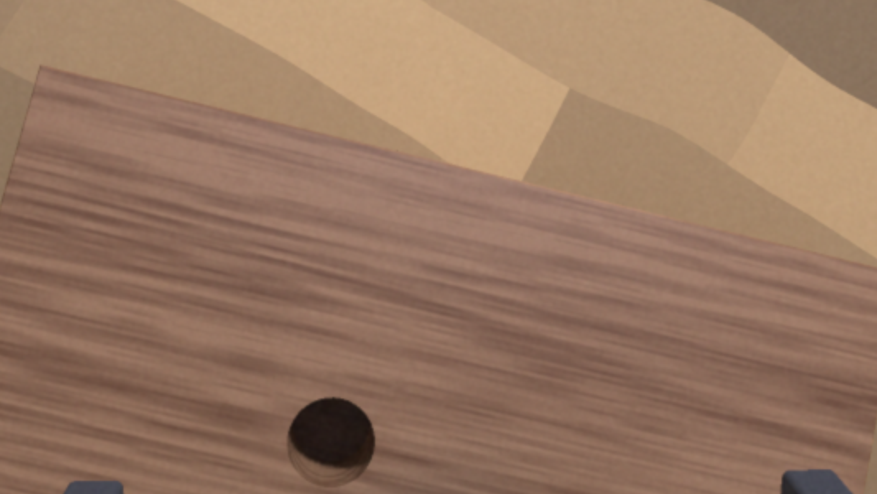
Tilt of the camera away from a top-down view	6 degrees
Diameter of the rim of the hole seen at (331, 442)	2 centimetres
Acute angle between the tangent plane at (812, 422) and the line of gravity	90 degrees
